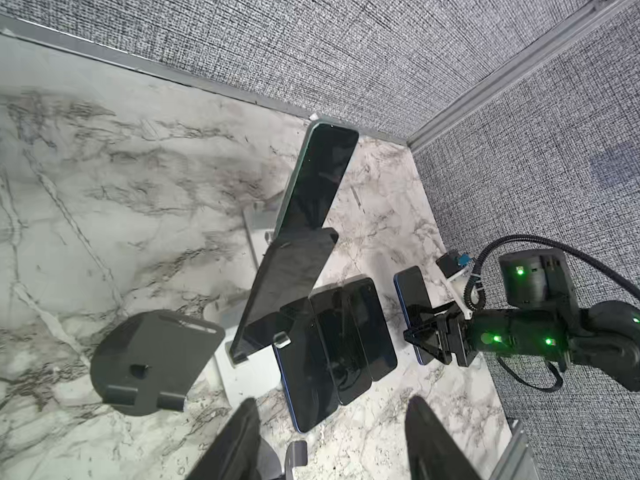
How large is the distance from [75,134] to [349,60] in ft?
1.40

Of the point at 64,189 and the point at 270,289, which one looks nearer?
the point at 270,289

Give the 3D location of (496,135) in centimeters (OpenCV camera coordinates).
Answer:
(43.0, -23.6, 70.9)

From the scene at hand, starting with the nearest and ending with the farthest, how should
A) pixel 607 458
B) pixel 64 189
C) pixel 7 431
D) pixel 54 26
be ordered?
pixel 7 431 < pixel 64 189 < pixel 54 26 < pixel 607 458

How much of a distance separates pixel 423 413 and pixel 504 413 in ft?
2.54

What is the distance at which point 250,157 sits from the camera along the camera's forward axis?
450 mm

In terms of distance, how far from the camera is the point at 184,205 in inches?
14.31

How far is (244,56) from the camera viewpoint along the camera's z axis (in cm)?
46.7

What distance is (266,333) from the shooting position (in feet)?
0.97

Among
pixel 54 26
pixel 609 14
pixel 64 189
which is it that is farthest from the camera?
pixel 609 14

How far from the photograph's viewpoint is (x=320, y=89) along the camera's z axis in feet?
1.88

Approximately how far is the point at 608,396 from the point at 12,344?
0.93 meters

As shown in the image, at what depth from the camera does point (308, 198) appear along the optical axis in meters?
0.35

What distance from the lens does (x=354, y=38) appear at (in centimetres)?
50.1

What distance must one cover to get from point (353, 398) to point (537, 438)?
23.17 inches

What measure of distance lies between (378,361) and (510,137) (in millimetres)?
585

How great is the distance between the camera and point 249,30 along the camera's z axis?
0.44 metres

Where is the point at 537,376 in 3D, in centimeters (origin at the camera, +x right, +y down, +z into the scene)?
(51.1, 29.9, 67.2)

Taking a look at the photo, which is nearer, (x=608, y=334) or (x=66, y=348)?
(x=66, y=348)

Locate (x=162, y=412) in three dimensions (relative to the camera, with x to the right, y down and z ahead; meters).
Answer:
(-0.147, 0.151, 0.281)

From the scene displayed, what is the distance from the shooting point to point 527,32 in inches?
23.31

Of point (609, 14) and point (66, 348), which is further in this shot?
point (609, 14)

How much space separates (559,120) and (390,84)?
367 millimetres
